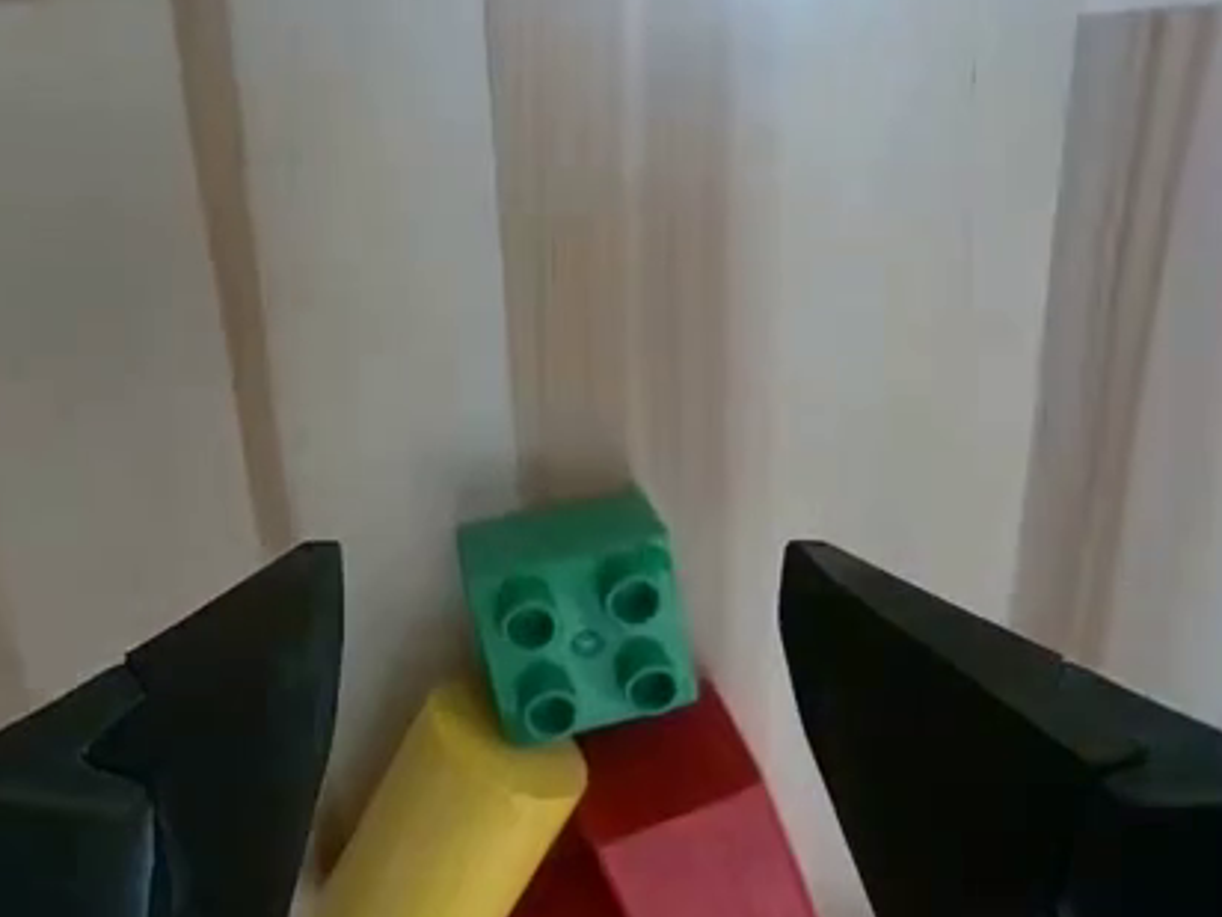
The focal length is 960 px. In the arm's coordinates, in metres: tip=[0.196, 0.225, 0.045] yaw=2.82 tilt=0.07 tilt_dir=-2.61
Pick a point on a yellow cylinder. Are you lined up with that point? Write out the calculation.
Yellow cylinder: at (443, 817)
Going straight down, the gripper lands at: (521, 442)
Gap right in the image ≈ -0.013 m
Gap up in the image ≈ -0.058 m
Image right, in the arm's axes = (cos(yaw), sin(yaw)) = (cos(2.82), sin(2.82)) = (-0.949, 0.316)
Image up, in the arm's axes = (-sin(yaw), cos(yaw)) = (-0.316, -0.949)
Move = gap right × image right + gap up × image up = -0.013 × (-0.949, 0.316) + (-0.058) × (-0.316, -0.949) = (0.031, 0.051) m
Goal = tip + move = (0.196, 0.225) + (0.031, 0.051) = (0.227, 0.276) m
Distance to move = √(0.031² + 0.051²) = 0.060 m
Lined up (within 0.02 m)? 0.060 ≥ 0.02, so no
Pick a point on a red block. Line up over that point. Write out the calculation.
Red block: at (695, 832)
Going straight down, the gripper lands at: (521, 442)
Gap right in the image ≈ 0.027 m
Gap up in the image ≈ -0.059 m
Image right, in the arm's axes = (cos(yaw), sin(yaw)) = (cos(2.82), sin(2.82)) = (-0.949, 0.316)
Image up, in the arm's axes = (-sin(yaw), cos(yaw)) = (-0.316, -0.949)
Move = gap right × image right + gap up × image up = 0.027 × (-0.949, 0.316) + (-0.059) × (-0.316, -0.949) = (-0.007, 0.065) m
Goal = tip + move = (0.196, 0.225) + (-0.007, 0.065) = (0.189, 0.290) m
Distance to move = √((-0.007)² + 0.065²) = 0.065 m
Lined up already (within 0.02 m)? 0.065 ≥ 0.02, so no
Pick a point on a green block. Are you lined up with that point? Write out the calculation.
Green block: at (570, 609)
Going straight down, the gripper lands at: (521, 442)
Gap right in the image ≈ 0.006 m
Gap up in the image ≈ -0.022 m
Image right, in the arm's axes = (cos(yaw), sin(yaw)) = (cos(2.82), sin(2.82)) = (-0.949, 0.316)
Image up, in the arm's axes = (-sin(yaw), cos(yaw)) = (-0.316, -0.949)
Move = gap right × image right + gap up × image up = 0.006 × (-0.949, 0.316) + (-0.022) × (-0.316, -0.949) = (0.001, 0.023) m
Goal = tip + move = (0.196, 0.225) + (0.001, 0.023) = (0.197, 0.248) m
Distance to move = √(0.001² + 0.023²) = 0.023 m
Lined up (within 0.02 m)? 0.023 ≥ 0.02, so no
